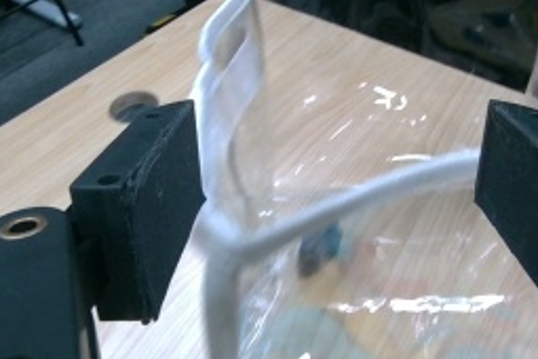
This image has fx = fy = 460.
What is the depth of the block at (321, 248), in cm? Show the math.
True size ≈ 3.9 cm
Edge pixels: (298, 261), (341, 239)
Size in the image = √((341 - 298)² + (261 - 239)²) = 48 px
Distance = focal length · true size / size in the image = 460 · 3.9 / 48 = 37.4 cm
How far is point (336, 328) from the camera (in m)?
0.316
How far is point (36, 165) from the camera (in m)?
0.411
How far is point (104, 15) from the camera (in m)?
1.838
